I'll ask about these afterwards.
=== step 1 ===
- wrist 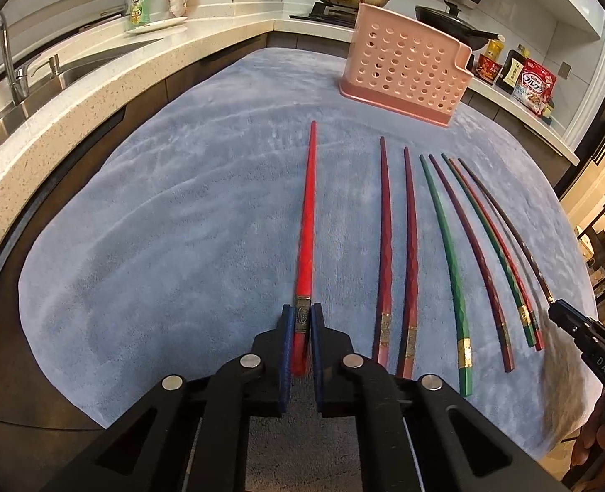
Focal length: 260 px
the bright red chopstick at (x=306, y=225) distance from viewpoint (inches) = 6.7
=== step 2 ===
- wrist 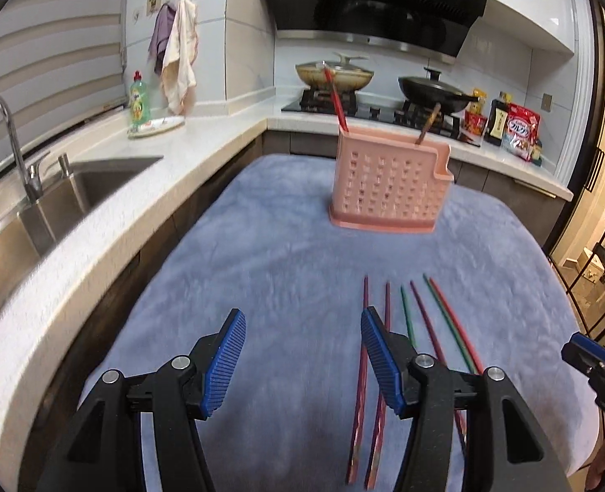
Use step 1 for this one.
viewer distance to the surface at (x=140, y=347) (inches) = 4.3
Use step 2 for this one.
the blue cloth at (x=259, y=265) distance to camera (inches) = 12.4
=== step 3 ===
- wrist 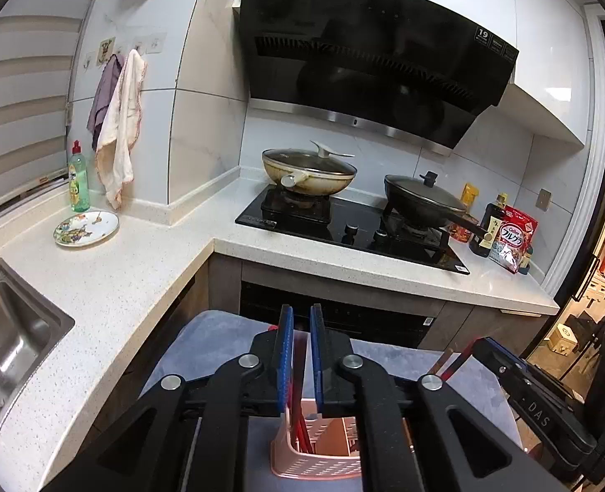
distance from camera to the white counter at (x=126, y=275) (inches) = 16.4
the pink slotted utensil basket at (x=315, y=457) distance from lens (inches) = 6.4
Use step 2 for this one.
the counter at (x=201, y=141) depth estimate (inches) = 20.9
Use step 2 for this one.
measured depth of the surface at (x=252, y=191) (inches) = 18.1
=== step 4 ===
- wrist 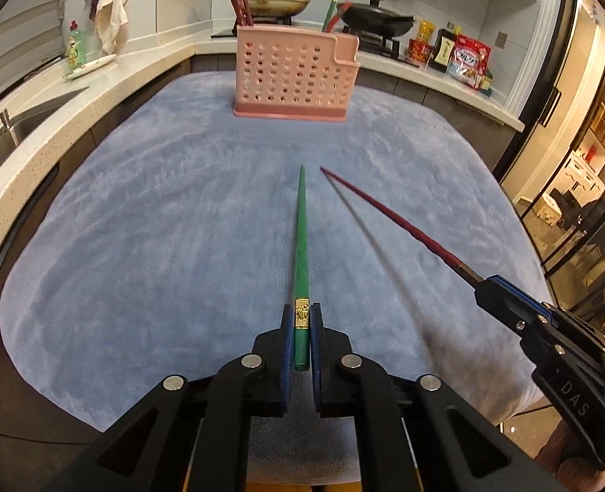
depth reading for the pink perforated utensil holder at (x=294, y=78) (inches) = 12.2
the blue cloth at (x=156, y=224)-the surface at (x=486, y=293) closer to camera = surface at (x=486, y=293)
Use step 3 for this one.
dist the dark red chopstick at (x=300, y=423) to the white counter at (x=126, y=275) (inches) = 16.6
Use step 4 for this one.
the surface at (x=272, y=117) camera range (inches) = 14.0
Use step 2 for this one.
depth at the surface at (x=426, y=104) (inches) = 31.6
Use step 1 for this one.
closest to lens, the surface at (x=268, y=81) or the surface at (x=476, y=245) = surface at (x=476, y=245)
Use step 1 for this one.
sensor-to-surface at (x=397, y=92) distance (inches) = 11.6
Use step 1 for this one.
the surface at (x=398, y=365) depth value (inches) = 5.0
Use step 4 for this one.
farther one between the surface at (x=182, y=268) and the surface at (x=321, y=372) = surface at (x=182, y=268)
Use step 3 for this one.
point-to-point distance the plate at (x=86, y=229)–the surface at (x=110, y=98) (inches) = 13.5
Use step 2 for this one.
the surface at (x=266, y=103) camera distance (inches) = 37.5
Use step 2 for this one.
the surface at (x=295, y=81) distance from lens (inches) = 44.6
